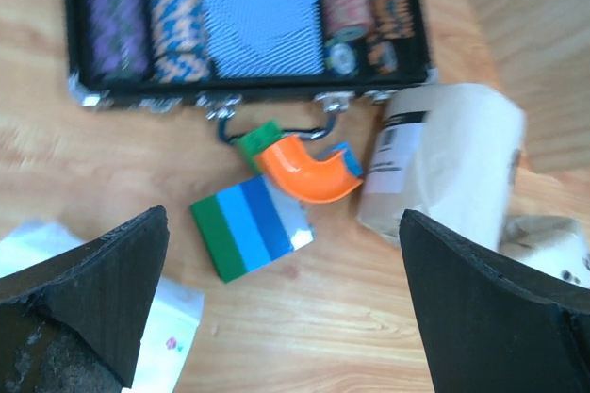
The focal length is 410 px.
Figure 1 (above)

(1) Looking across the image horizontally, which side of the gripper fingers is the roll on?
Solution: right
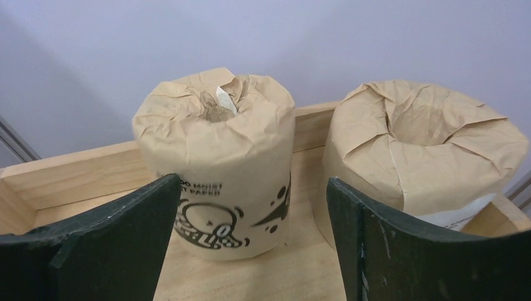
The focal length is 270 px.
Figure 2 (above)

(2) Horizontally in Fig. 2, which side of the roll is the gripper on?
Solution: right
